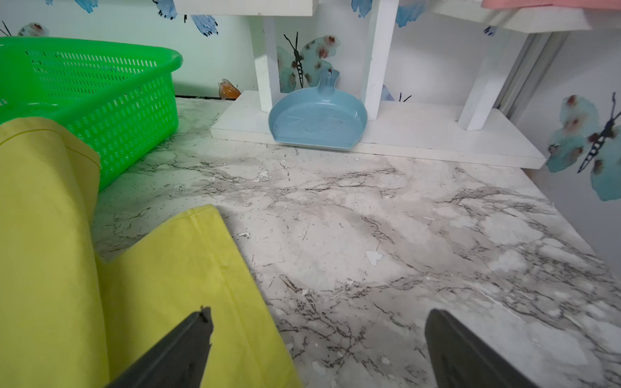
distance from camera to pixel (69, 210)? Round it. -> 15 centimeters
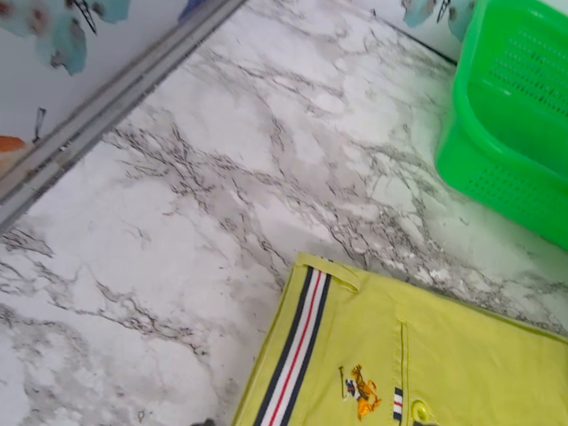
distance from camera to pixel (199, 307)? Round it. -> 28 centimeters
